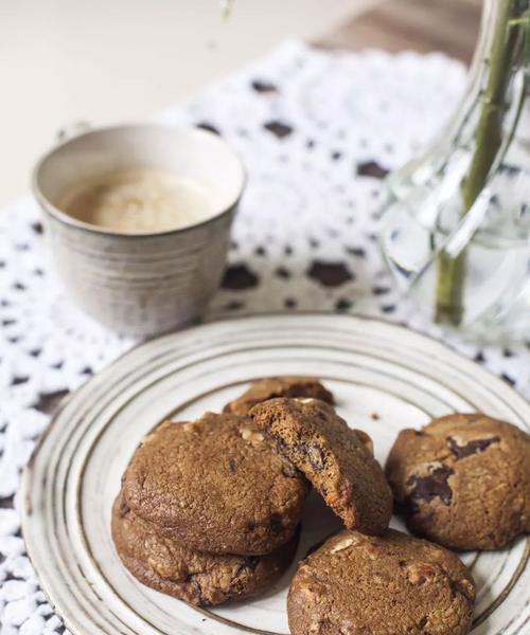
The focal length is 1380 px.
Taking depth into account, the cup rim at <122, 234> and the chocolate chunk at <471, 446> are 15.4 cm apart.
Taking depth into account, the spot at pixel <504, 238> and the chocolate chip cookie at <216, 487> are 17.4 cm apart.
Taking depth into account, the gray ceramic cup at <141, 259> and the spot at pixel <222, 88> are 22.7 cm apart.
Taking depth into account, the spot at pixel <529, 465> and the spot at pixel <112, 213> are 20.4 cm apart.
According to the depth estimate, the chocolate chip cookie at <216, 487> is 45.5 cm from the camera.
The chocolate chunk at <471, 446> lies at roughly 49.2 cm from the camera.
